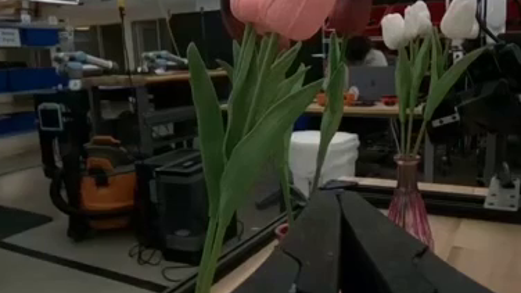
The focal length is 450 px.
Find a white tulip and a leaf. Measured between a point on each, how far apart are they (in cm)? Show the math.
White tulip: at (392, 21), depth ≈ 55.3 cm
Leaf: at (452, 77), depth ≈ 50.1 cm
Difference in the image plane ≈ 9.4 cm
Depth difference = 55.3 - 50.1 = 5.2 cm
Total distance = sqrt(difference in the image plane^2 + depth difference^2) = sqrt(9.4^2 + 5.2^2) = 10.7 cm
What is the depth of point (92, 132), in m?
3.557
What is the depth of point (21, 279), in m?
2.324
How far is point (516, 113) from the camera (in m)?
0.552
